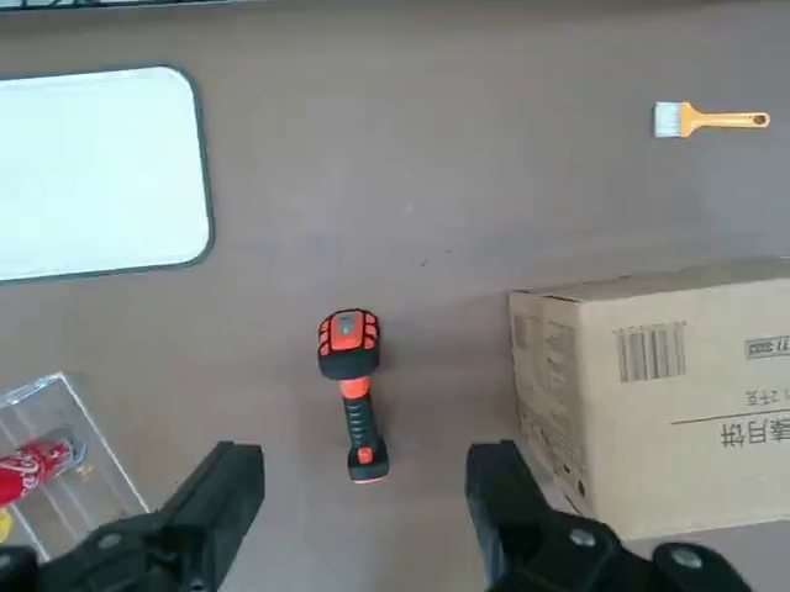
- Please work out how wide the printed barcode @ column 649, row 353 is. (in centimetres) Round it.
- Approximately 5 cm
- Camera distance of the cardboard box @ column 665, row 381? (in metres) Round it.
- Approximately 0.38 m
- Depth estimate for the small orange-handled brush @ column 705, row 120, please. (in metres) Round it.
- Approximately 0.60 m
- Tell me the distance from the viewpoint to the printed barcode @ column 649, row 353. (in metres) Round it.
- Approximately 0.38 m
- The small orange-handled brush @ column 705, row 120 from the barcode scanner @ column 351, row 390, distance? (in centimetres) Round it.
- Approximately 55 cm
